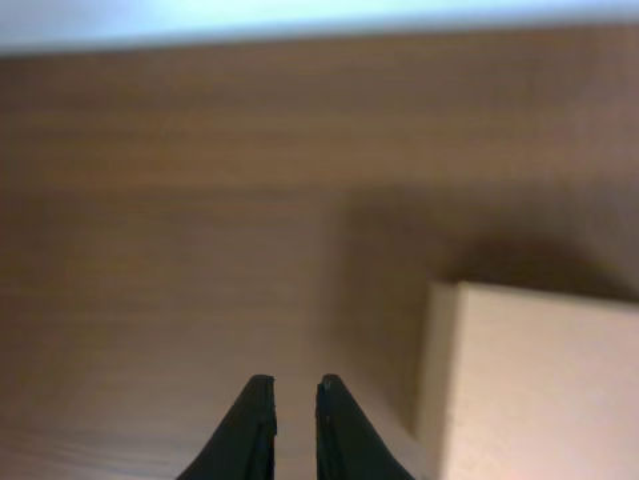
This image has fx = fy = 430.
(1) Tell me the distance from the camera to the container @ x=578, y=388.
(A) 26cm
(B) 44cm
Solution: (A)
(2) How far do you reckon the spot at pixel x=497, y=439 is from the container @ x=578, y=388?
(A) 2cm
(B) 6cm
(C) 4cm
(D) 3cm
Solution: (B)
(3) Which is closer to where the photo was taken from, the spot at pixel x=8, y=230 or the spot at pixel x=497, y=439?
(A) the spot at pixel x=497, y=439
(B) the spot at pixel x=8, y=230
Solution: (A)
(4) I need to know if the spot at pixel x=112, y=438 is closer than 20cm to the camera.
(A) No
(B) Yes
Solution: (A)
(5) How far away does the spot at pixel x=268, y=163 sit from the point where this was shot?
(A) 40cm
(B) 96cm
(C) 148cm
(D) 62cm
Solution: (A)
